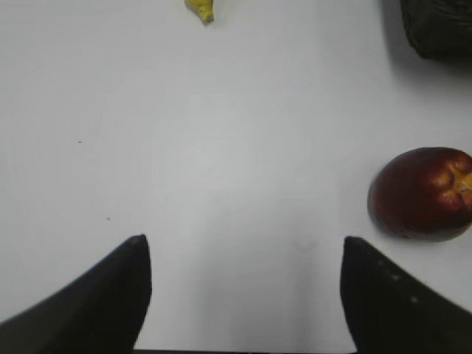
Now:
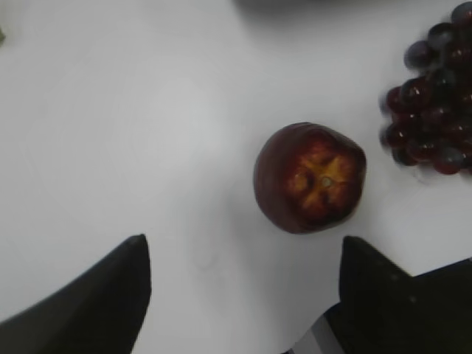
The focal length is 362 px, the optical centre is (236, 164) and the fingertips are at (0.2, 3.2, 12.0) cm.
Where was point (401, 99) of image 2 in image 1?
out of view
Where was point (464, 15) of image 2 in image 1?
out of view
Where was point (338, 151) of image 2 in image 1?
out of view
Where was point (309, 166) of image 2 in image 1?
[452, 169]
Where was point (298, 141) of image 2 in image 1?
[441, 151]
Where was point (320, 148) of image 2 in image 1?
[462, 159]
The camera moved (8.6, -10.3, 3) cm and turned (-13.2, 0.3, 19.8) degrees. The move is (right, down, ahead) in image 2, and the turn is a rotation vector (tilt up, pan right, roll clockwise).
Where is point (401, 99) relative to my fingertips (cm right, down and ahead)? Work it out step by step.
Match in image 1: out of view, so can't triangulate
Depth: about 24.4 cm
Right of the camera = (x - centre x) * depth / focal length = (401 - 236) * 24.4 / 362 = 11.1 cm
Down from the camera = (y - centre y) * depth / focal length = (99 - 164) * 24.4 / 362 = -4.4 cm
From the fingertips = (right, down, depth) - fingertips = (11.1, -4.4, 24.4) - (0.2, 3.2, 12.0) = (10.9, -7.6, 12.4) cm
Would the fingertips close on that exact spot? no
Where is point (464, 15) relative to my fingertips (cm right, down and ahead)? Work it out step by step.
Match in image 1: out of view, so can't triangulate
Depth: about 23.7 cm
Right of the camera = (x - centre x) * depth / focal length = (464 - 236) * 23.7 / 362 = 14.9 cm
Down from the camera = (y - centre y) * depth / focal length = (15 - 164) * 23.7 / 362 = -9.8 cm
From the fingertips = (right, down, depth) - fingertips = (14.9, -9.8, 23.7) - (0.2, 3.2, 12.0) = (14.7, -13.0, 11.7) cm
Would the fingertips close on that exact spot? no
